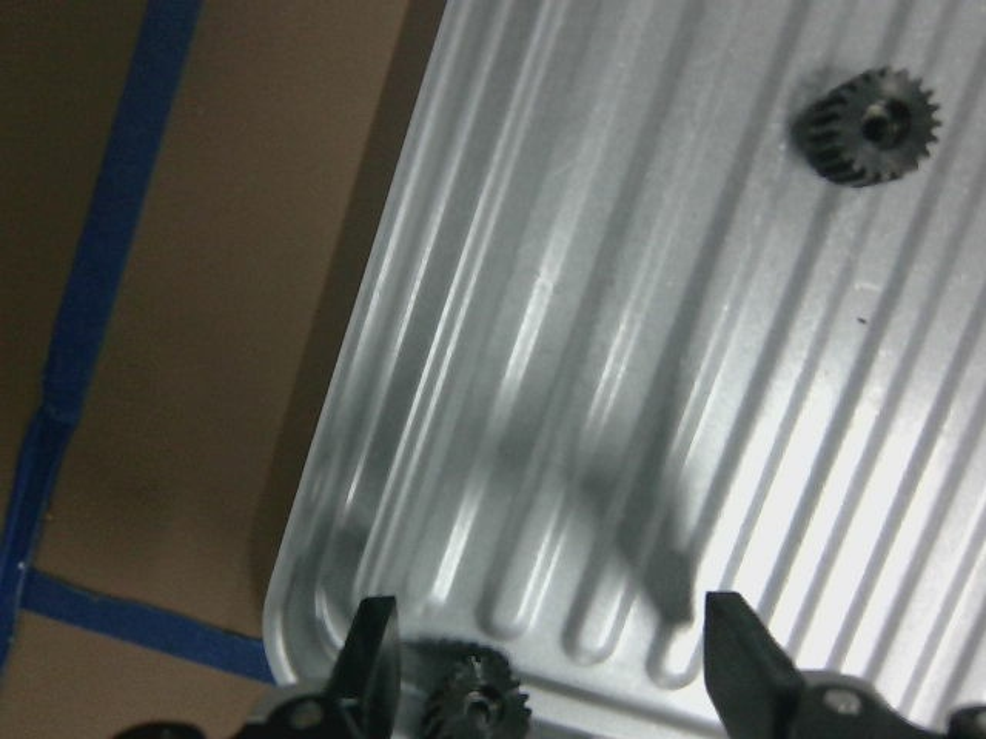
### Which way, and how far, should the hand shift sideways to be centered on the bearing gear seen at (x=868, y=131)?
A. 0.061m to the left
B. 0.061m to the right
B

### Homework: given the wrist camera view, must the robot's hand move up or down to point directly at the bearing gear seen at (x=868, y=131)?
A. up
B. down
A

